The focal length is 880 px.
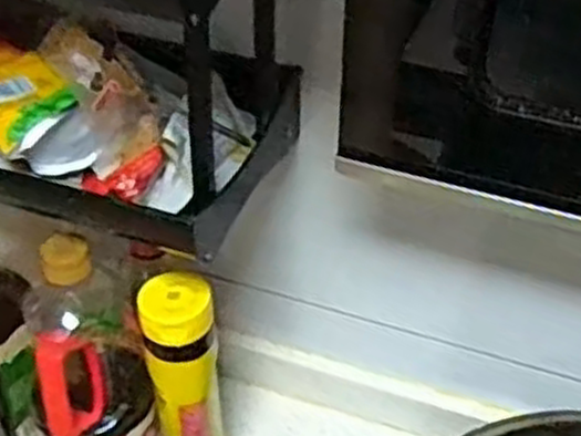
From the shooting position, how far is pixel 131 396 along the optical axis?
2.327ft

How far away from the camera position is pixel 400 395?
76.3cm

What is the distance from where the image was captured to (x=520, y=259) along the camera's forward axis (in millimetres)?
750

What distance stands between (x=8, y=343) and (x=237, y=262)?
0.194 m

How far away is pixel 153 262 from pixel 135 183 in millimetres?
183

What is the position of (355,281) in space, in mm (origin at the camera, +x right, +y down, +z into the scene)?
(58, 56, 778)

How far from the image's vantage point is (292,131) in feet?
2.168

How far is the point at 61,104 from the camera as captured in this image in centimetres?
53.5

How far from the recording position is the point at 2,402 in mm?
738

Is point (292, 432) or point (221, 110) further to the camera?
point (292, 432)

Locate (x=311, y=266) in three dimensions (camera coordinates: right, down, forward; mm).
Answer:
(18, 42, 768)

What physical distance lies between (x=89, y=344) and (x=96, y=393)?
0.159 feet

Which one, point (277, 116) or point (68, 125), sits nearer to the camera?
point (68, 125)

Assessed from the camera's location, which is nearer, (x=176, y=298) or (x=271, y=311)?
(x=176, y=298)

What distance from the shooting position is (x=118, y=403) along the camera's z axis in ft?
2.318

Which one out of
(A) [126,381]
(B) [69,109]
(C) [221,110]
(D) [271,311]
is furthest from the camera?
(D) [271,311]

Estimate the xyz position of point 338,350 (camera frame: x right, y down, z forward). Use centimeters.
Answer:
(4.4, 12.2, 81.4)

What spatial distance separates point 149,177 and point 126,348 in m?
0.199

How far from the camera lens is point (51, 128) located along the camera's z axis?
540 mm

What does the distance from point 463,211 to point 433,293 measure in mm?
87

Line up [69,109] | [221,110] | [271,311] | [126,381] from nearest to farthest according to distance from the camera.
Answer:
[69,109]
[221,110]
[126,381]
[271,311]

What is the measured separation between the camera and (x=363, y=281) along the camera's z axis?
77.8 cm

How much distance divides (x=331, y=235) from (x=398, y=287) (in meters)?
0.084
